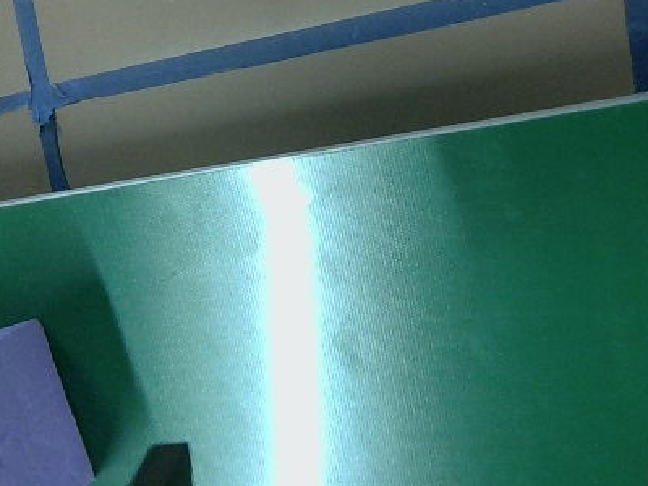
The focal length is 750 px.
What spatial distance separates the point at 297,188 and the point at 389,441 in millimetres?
80

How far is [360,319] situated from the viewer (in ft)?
0.731

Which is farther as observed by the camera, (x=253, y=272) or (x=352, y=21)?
(x=352, y=21)

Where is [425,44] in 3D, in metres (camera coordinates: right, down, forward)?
(0.037, -0.072, 0.268)

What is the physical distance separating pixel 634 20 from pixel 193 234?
0.530ft

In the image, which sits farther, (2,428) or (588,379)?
(2,428)

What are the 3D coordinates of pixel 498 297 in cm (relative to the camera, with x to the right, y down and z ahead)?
(4.8, 1.5, 20.8)

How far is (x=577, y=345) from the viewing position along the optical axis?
0.668 feet

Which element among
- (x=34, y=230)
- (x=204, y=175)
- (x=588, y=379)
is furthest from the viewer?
(x=34, y=230)

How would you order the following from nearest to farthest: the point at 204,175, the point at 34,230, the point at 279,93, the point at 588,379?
the point at 588,379 → the point at 204,175 → the point at 34,230 → the point at 279,93

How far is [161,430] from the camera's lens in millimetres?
254

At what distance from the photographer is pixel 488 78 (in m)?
0.263

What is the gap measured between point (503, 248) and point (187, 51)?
0.531 ft

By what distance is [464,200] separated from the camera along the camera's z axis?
204 millimetres

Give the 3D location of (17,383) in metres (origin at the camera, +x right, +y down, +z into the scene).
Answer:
(-0.097, 0.044, 0.248)

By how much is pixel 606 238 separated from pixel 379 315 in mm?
67

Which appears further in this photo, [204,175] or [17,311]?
[17,311]

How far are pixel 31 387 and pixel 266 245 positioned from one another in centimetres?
9.3

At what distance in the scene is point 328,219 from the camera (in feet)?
0.717

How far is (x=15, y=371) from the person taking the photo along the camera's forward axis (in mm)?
248

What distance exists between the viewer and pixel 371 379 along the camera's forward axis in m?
0.226

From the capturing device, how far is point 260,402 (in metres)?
0.240

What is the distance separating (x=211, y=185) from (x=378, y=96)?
0.270ft
